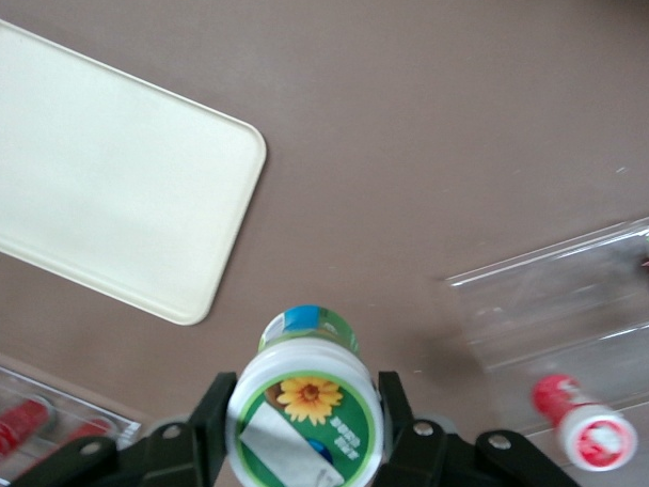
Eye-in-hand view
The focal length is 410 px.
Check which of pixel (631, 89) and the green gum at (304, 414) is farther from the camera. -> pixel (631, 89)
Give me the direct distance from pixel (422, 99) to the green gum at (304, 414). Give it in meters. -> 0.435 meters
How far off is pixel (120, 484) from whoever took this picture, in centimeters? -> 9.5 centimeters
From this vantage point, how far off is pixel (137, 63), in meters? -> 0.503 meters
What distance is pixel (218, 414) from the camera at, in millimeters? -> 124 millimeters
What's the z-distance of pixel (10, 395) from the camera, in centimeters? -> 56.1 centimeters
